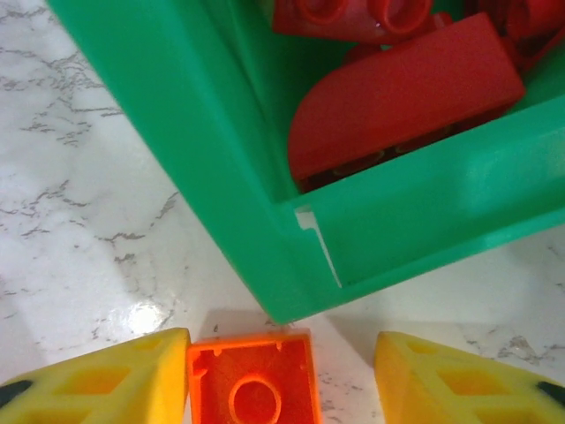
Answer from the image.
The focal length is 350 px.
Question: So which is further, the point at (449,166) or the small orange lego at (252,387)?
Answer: the small orange lego at (252,387)

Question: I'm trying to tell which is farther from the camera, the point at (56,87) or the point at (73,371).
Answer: the point at (56,87)

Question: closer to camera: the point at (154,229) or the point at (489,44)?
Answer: the point at (489,44)

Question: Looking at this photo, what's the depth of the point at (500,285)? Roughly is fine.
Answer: 9 cm

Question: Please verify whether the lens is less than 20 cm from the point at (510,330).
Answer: yes

